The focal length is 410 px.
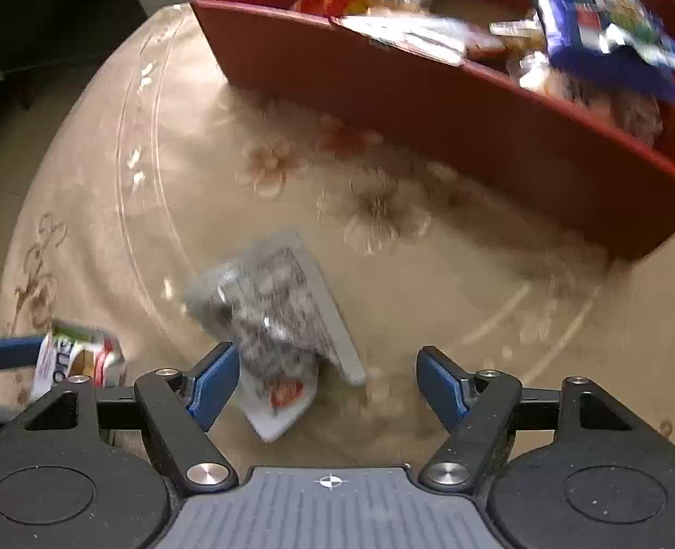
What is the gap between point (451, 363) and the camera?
0.372 feet

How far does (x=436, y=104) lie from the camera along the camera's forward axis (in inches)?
6.61

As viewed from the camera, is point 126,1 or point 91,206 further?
point 126,1

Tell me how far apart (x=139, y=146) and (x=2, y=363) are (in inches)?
6.65

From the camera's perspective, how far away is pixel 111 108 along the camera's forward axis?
0.889 feet

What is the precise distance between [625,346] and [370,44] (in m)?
0.183

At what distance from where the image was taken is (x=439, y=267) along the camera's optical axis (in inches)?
7.35

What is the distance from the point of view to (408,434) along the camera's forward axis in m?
0.163

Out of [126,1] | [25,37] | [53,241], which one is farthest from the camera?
[25,37]

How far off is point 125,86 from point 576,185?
0.329m

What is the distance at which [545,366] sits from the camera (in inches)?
6.41

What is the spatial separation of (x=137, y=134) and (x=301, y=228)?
0.503 ft

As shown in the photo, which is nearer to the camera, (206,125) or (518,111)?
(518,111)

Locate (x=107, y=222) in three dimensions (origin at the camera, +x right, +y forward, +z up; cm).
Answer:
(-14.6, 22.7, 3.2)

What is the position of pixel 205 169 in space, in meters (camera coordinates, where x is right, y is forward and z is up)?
(-0.079, 0.229, 0.063)

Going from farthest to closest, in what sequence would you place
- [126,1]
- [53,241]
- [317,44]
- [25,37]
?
[25,37], [126,1], [53,241], [317,44]

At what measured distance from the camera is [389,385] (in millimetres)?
171

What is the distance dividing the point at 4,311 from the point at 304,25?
0.264m

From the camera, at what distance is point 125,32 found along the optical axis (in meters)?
0.479

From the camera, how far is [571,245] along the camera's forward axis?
0.180 m

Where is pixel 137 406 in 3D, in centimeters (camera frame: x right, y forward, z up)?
(-4.6, 8.3, -3.1)

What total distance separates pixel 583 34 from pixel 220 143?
0.701ft

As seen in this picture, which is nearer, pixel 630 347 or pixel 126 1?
pixel 630 347
